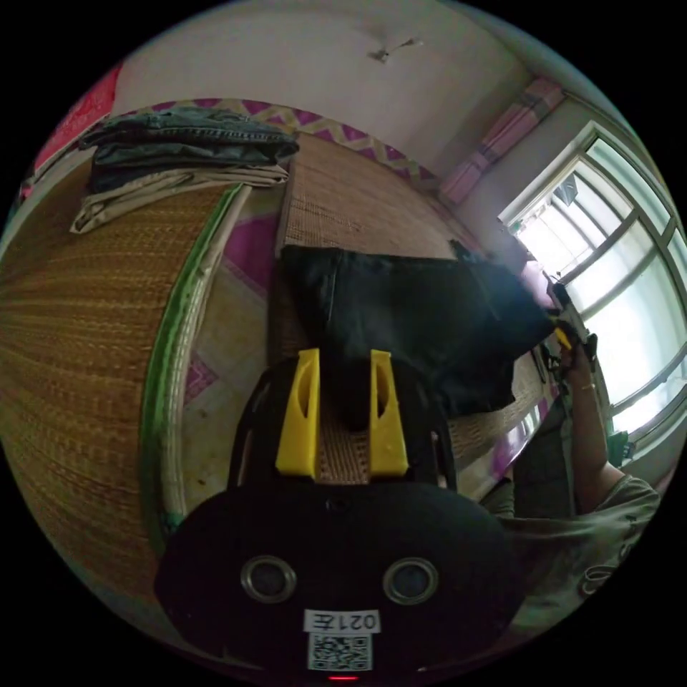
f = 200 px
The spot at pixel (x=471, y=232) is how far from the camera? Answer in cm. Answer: 144.9 cm
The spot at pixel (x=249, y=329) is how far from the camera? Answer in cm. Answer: 19.9 cm
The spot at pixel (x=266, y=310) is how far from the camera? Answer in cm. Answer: 21.9 cm
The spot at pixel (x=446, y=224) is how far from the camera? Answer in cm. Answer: 101.5 cm
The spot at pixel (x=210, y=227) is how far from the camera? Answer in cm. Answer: 20.1 cm
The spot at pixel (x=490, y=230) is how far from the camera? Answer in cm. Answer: 130.4 cm
